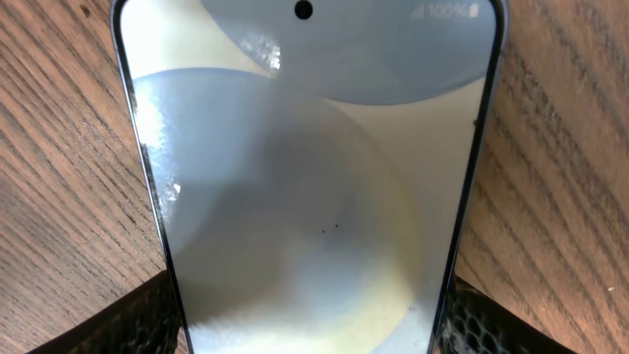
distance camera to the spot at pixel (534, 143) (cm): 7.8
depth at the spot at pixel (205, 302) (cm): 8.8
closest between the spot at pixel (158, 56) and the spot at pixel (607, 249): spot at pixel (158, 56)
